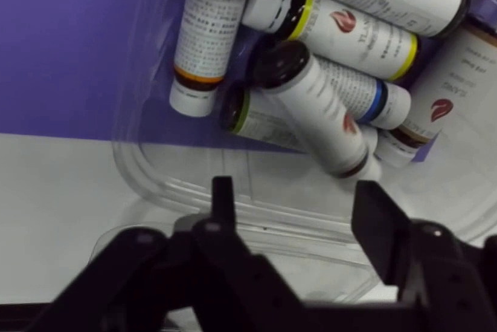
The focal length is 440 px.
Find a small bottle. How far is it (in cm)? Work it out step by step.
Position in the image: (459, 72)
Endpoints: (419, 77), (462, 109)
Size in the image = √((462 - 419)² + (109 - 77)²) = 54 px
Real size ≈ 2.5 cm
Distance from the camera = focal length · real size / size in the image = 440 · 2.5 / 54 = 20.4 cm
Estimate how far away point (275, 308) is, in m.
0.086
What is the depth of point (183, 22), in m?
0.184
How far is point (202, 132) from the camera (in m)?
0.234
